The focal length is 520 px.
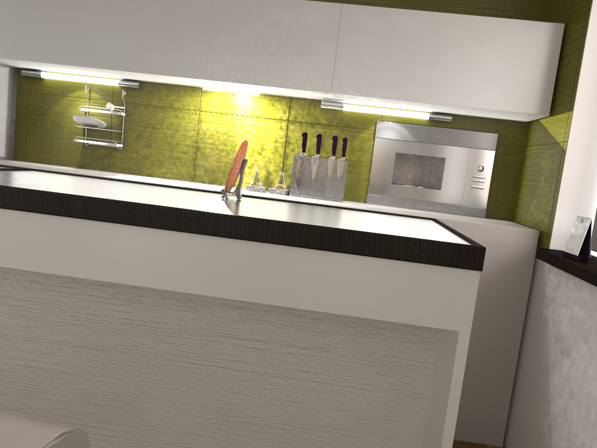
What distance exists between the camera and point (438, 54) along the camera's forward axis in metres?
2.51

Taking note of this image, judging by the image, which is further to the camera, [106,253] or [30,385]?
[30,385]

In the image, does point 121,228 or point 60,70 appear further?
point 60,70

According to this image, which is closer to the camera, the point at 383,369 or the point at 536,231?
the point at 383,369

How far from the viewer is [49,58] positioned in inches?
106

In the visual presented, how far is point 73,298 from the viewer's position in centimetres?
146

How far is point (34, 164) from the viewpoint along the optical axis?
2986 mm

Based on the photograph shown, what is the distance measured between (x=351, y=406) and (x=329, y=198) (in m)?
1.54

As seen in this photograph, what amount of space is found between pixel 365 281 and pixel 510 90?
1.77m

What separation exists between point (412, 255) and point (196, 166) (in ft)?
6.90

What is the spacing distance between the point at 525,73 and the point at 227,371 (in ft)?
6.58

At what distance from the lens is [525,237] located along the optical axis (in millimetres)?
2437

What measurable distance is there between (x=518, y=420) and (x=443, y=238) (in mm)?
1642

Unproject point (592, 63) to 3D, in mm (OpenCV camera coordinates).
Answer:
(1272, -696, 2240)

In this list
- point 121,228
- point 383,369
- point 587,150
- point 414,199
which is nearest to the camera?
point 121,228

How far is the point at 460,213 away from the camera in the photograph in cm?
289

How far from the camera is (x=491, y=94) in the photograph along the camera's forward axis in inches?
98.7

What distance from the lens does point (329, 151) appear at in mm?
2942

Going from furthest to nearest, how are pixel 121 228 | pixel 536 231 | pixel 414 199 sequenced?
1. pixel 414 199
2. pixel 536 231
3. pixel 121 228

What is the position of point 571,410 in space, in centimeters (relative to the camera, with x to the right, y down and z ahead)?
(103, 70, 195)

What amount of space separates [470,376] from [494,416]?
0.23 m

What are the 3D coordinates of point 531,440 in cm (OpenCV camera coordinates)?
(102, 95, 227)

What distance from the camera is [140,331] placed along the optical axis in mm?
1449
